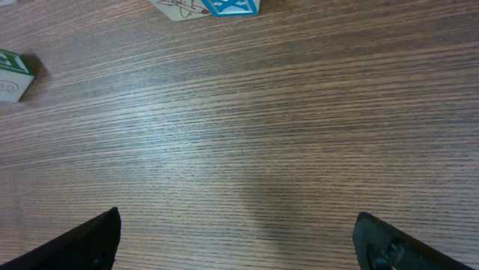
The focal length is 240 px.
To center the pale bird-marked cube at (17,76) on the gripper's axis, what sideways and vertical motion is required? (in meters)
Aligning the claw with the pale bird-marked cube at (17,76) in gripper coordinates takes 0.174 m to the left and 0.034 m up.

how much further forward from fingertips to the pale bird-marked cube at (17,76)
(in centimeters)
Projected onto the approach axis, the distance from the fingertips to the pale bird-marked cube at (17,76) comes to 11.9 cm.

